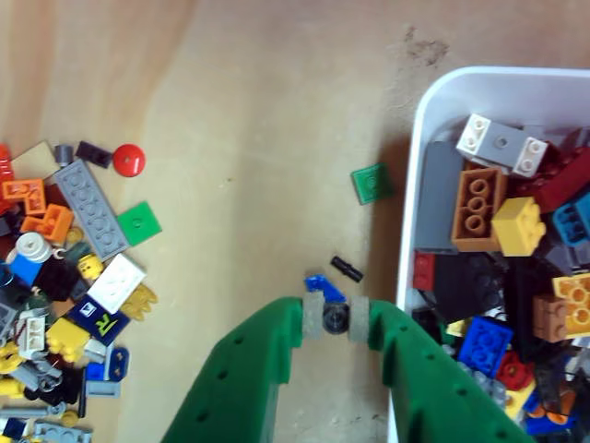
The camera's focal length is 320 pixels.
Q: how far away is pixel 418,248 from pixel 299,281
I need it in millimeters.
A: 68
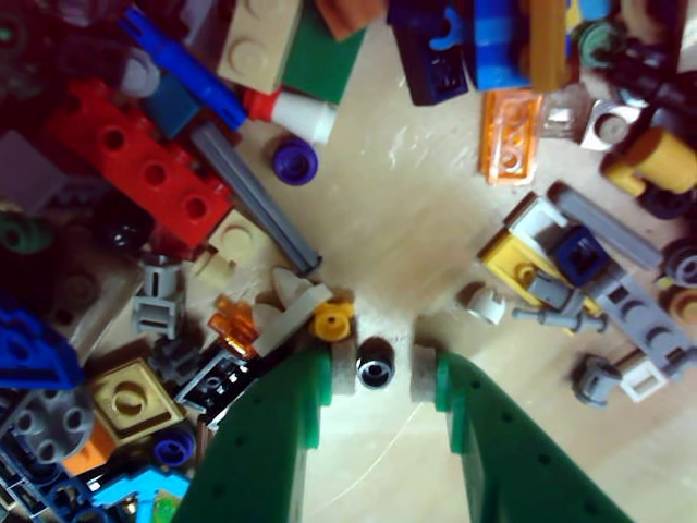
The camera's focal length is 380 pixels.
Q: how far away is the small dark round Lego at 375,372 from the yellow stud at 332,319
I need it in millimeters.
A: 27
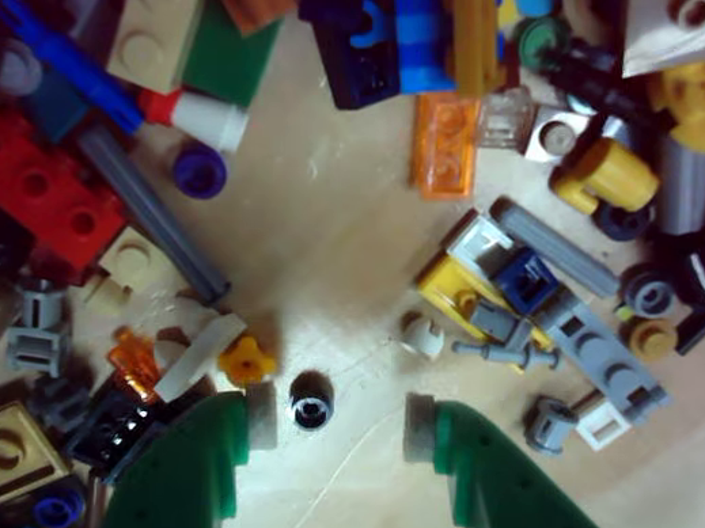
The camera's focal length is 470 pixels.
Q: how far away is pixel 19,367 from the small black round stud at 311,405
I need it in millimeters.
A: 84
